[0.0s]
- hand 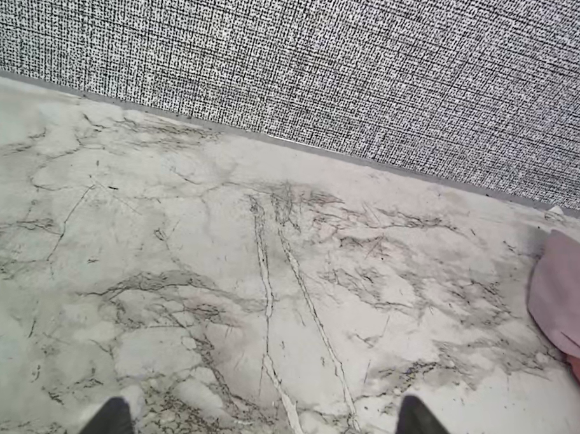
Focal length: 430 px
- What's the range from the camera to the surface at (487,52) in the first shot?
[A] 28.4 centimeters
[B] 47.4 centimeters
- B
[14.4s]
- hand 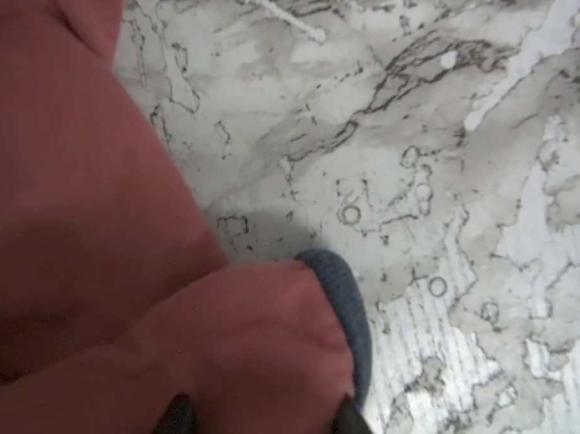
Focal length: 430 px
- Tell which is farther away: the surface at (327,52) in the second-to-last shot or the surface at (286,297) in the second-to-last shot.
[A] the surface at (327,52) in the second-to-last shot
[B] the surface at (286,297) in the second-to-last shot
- A
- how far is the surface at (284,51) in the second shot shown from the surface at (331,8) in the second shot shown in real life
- 1.7 centimeters
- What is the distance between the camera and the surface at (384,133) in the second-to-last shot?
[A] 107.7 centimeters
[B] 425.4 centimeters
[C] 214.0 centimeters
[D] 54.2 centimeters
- D
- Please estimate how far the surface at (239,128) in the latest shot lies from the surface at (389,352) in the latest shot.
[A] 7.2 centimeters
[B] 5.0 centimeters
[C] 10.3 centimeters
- A
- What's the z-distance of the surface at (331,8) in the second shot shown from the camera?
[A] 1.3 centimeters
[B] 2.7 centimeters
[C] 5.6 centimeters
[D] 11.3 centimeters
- D
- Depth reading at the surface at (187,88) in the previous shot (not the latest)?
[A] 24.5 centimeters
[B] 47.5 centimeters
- B
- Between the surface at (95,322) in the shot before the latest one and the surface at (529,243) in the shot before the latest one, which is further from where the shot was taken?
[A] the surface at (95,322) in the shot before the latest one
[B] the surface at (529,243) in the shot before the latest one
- B
